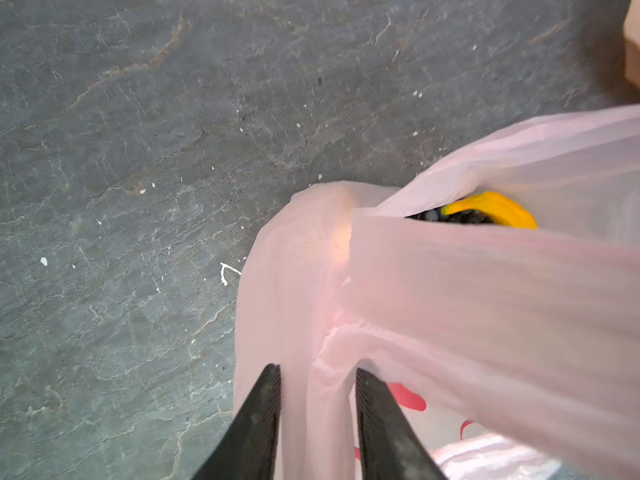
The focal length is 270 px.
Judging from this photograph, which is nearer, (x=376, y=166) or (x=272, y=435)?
(x=272, y=435)

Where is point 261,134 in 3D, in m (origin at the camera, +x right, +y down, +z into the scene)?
(-0.074, -0.126, 0.336)

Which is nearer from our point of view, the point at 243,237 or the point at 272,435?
the point at 272,435

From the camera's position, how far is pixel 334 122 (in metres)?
0.343

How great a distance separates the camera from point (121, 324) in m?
0.308

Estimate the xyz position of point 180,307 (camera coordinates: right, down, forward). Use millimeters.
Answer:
(-161, 71, 313)

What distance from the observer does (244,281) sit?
315 mm

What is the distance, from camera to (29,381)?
0.298 m

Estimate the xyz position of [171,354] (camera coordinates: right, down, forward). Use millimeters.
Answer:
(-168, 119, 308)

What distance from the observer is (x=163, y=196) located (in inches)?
12.71

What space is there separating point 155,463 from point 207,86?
16.19 inches

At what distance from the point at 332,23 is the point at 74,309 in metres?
0.460

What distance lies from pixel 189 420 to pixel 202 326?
9.3cm

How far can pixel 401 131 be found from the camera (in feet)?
1.140

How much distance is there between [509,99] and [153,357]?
0.541 m

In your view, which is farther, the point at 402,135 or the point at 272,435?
the point at 402,135

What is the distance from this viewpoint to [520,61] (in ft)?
1.207

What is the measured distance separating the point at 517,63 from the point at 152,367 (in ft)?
1.941

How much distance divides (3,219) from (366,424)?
454 mm

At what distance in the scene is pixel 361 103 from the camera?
34.8 cm

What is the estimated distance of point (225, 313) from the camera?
1.033 ft
